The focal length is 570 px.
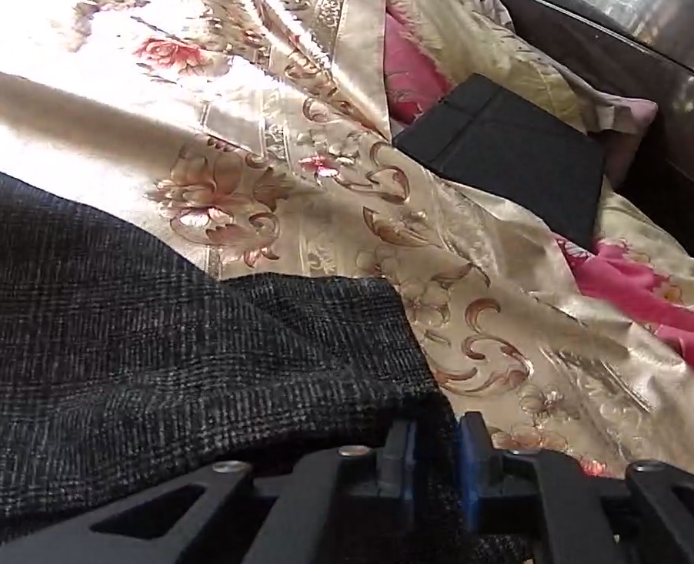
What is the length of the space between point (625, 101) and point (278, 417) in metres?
0.627

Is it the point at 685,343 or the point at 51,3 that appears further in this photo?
the point at 51,3

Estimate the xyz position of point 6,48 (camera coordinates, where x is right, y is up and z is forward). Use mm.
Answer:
(-316, 206, 421)

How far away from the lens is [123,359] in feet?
0.563

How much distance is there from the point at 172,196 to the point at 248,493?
0.233m

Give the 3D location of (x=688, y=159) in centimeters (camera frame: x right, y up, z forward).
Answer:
(37.3, 14.0, 54.2)

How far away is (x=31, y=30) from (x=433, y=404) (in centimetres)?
54.3

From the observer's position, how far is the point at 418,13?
1.992ft

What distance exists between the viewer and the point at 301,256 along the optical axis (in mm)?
277

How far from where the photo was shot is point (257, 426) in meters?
0.134

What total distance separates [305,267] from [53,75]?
31.2 cm

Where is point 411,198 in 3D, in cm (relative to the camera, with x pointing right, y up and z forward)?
(3.8, 5.0, 34.2)

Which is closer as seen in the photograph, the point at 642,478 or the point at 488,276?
the point at 642,478

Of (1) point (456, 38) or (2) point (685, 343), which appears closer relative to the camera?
(2) point (685, 343)

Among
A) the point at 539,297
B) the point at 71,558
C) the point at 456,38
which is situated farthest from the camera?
the point at 456,38

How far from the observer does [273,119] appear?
405mm

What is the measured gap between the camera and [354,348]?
20.9 cm

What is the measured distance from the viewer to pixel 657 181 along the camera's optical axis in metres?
0.579

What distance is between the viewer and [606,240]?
0.395m

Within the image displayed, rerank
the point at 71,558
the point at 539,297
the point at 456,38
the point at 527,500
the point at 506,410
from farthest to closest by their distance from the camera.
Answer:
1. the point at 456,38
2. the point at 539,297
3. the point at 506,410
4. the point at 527,500
5. the point at 71,558

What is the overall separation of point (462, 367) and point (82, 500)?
0.165 m

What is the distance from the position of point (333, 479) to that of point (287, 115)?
0.363m

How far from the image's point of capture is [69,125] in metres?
0.324
